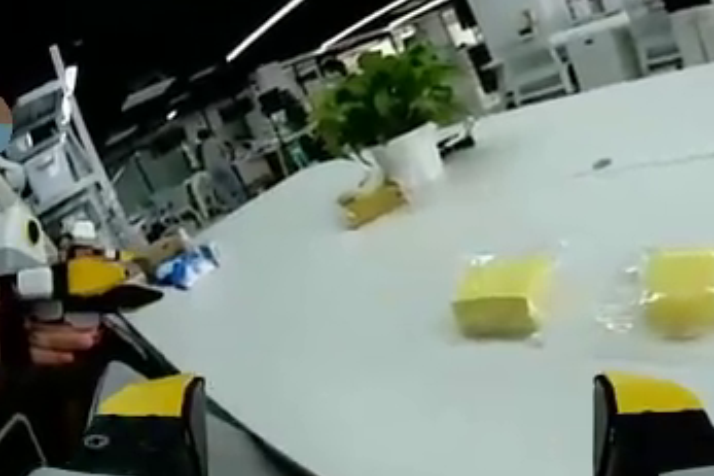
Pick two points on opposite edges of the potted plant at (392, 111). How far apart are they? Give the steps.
Actual size ≈ 27.5 cm
Opposite edges: (370, 155), (426, 46)
Apparent size = √((426 - 370)² + (155 - 46)²) = 123 px
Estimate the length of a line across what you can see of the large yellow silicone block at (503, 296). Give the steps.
Actual size ≈ 8.8 cm
Opposite edges: (455, 296), (544, 296)
Apparent size = 544 - 455 = 89 px
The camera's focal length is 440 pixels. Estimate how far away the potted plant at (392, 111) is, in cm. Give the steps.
Distance from the camera = focal length · actual size / apparent size = 440 · 27.5 / 123 = 98.4 cm
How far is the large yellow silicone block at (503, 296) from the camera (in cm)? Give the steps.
Distance from the camera = focal length · actual size / apparent size = 440 · 8.8 / 89 = 43.5 cm
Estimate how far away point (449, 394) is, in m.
0.353
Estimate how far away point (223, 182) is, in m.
5.881
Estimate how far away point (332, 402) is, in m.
0.405
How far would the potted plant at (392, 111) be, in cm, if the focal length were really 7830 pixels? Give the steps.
Distance from the camera = focal length · actual size / apparent size = 7830 · 27.5 / 123 = 1750.6 cm
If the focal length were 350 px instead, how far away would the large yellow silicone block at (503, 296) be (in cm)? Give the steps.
Distance from the camera = focal length · actual size / apparent size = 350 · 8.8 / 89 = 34.6 cm
